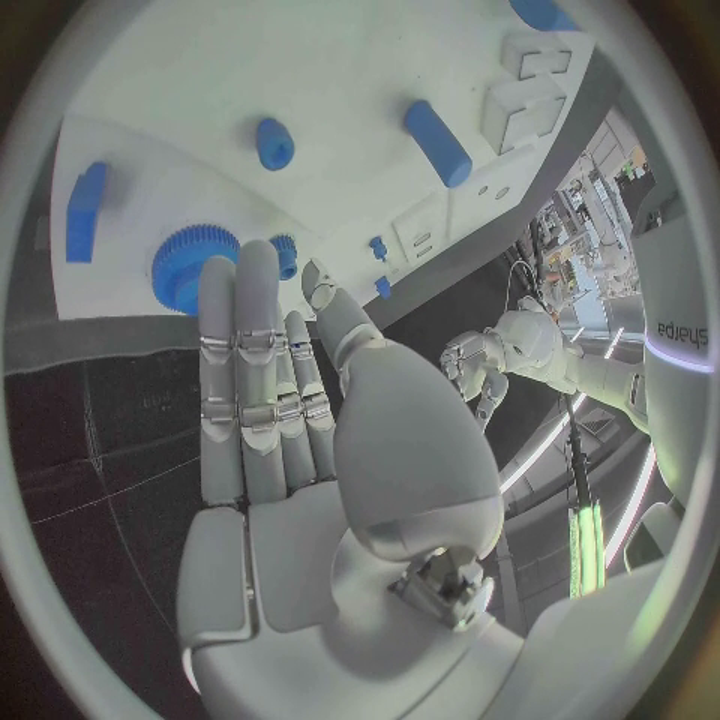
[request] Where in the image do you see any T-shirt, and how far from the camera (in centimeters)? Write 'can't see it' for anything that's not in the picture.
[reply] can't see it
[request] Check whether the camera can see a round blue gear.
[reply] Yes
